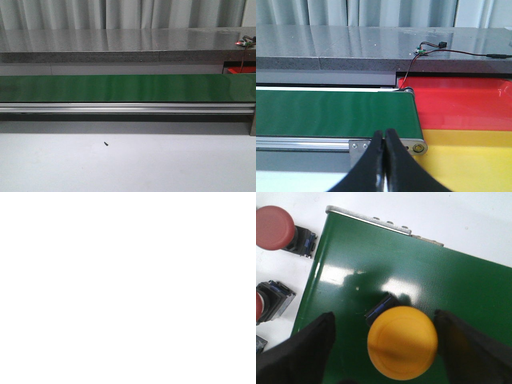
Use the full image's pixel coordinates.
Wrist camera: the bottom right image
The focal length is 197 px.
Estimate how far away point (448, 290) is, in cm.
18.3
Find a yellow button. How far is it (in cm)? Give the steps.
Position in the image: (403, 342)
Endpoints: (367, 343), (437, 343)
Size in the image = 437 - 367 = 70 px
Physical size ≈ 3.9 cm
Distance from the camera = focal length · physical size / size in the image = 197 · 3.9 / 70 = 11.0 cm
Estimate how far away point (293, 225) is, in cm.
17.2
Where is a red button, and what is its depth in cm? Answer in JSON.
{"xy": [274, 223], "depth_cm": 16.8}
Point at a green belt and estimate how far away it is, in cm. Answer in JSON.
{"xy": [376, 256], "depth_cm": 18.0}
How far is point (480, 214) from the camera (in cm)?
25.8
